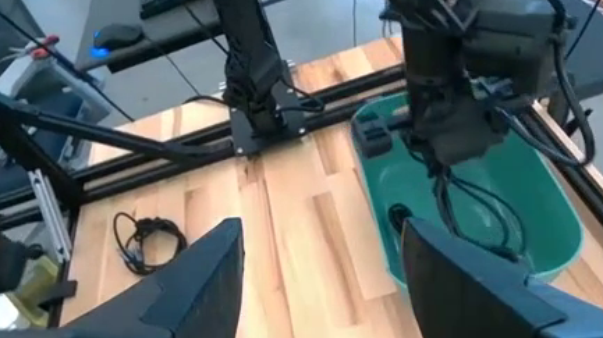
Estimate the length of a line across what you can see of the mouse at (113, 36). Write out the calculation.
Real size ≈ 11.5 cm
Opposite edges: (94, 41), (143, 29)
Apparent size = √((143 - 94)² + (41 - 29)²) = 50 px
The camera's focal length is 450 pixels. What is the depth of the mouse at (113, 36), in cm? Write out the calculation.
Distance from the camera = focal length · real size / apparent size = 450 · 11.5 / 50 = 103.5 cm
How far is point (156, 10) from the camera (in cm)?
105.6
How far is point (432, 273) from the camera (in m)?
0.09
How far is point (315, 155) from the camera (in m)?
0.73
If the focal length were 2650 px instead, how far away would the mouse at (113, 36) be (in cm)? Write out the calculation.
Distance from the camera = focal length · real size / apparent size = 2650 · 11.5 / 50 = 609.5 cm
